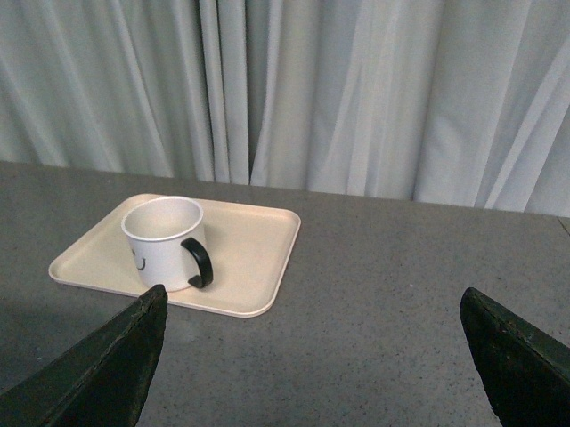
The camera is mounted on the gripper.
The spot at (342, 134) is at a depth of 56.8 centimeters.
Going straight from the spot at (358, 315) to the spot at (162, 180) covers 48.6 centimeters.
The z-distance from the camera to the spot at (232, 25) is 51.4 centimeters.
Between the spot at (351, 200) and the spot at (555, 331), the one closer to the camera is the spot at (555, 331).
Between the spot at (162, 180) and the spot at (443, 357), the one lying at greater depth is the spot at (162, 180).
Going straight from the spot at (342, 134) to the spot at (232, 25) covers 23.1 centimeters.
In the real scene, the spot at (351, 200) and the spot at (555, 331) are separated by 34.2 centimeters, point to point.
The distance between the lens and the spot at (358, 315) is 40.4 centimeters.
